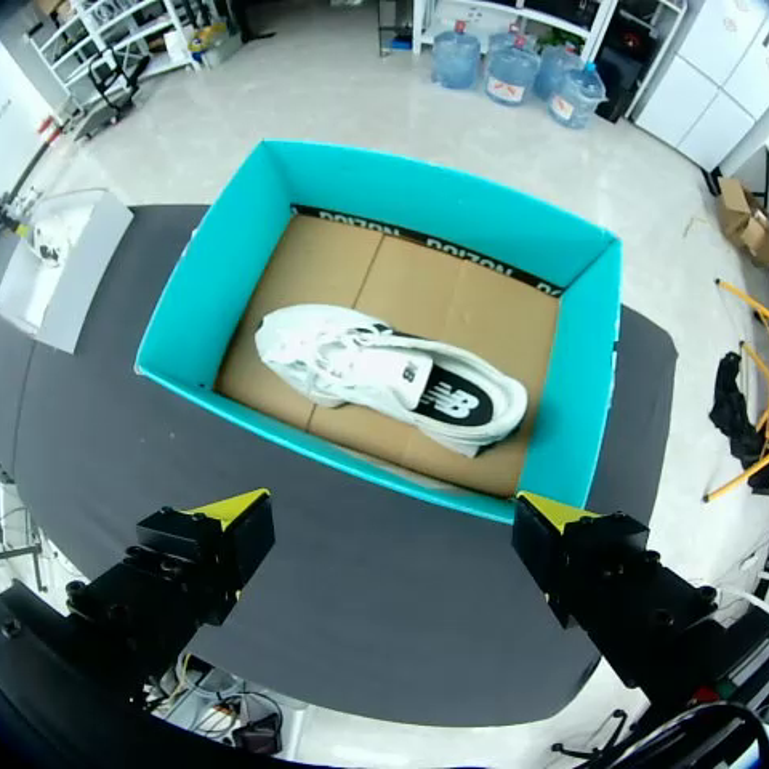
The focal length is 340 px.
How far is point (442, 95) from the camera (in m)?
1.484
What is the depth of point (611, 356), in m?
0.247
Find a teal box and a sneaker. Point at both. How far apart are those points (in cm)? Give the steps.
Teal box: at (454, 207), depth ~ 32.9 cm
Sneaker: at (337, 356), depth ~ 31.2 cm
Gap across the image ~ 20.1 cm
Depth gap = 32.9 - 31.2 = 1.7 cm
Total distance = sqrt(gap across the image**2 + depth gap**2) = sqrt(20.1**2 + 1.7**2) = 20.2 cm
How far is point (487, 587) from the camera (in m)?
0.351
